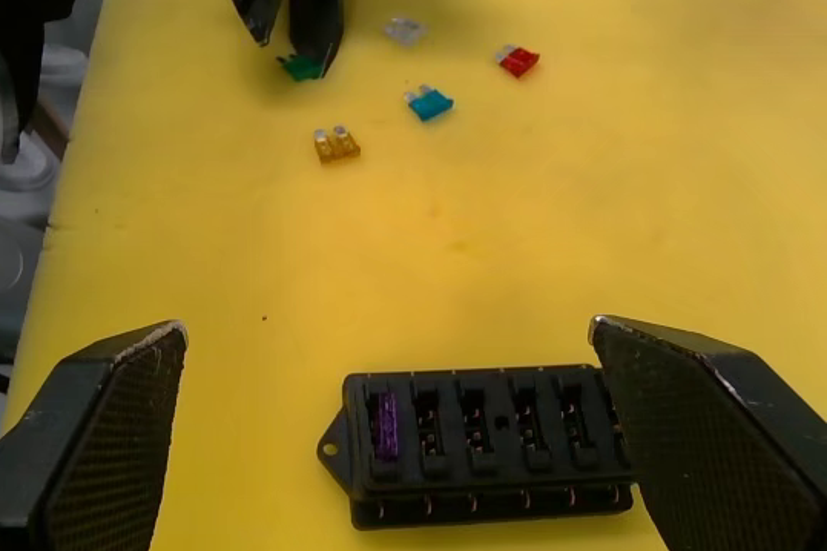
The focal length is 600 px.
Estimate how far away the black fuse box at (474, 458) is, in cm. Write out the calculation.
Real span: about 4.8 cm
Endpoints: (469, 370), (479, 520)
Span in pixels = sqrt((479 - 469)^2 + (520 - 370)^2) = 150 px
Depth = focal length * real span / span in pixels = 600 * 4.8 / 150 = 19.2 cm
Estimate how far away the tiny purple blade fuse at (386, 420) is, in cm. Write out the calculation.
Real span: about 2.0 cm
Endpoints: (386, 393), (386, 461)
Span in pixels = 461 - 393 = 68 px
Depth = focal length * real span / span in pixels = 600 * 2.0 / 68 = 17.6 cm
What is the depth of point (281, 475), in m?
0.21
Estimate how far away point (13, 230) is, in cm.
44.3
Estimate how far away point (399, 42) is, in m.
0.31
